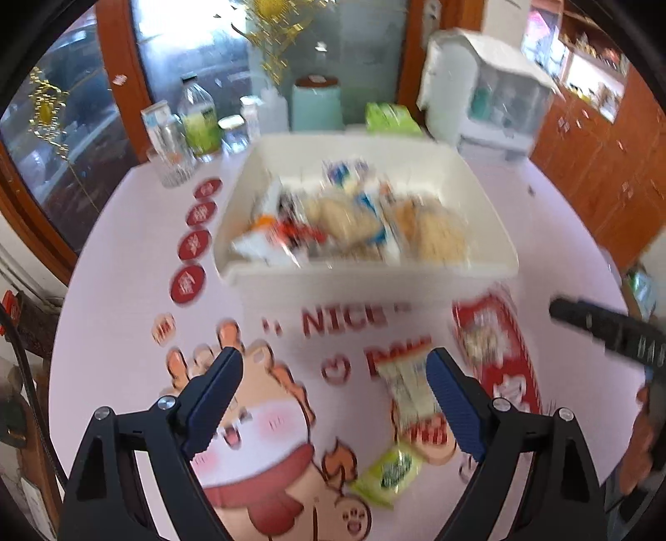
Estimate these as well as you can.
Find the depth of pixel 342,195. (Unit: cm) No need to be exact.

30 centimetres

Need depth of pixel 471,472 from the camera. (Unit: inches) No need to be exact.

7 inches

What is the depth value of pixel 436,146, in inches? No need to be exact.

13 inches

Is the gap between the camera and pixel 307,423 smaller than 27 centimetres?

yep

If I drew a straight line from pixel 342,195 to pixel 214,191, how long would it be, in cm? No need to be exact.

24 centimetres

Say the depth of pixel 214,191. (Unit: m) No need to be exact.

0.39 metres

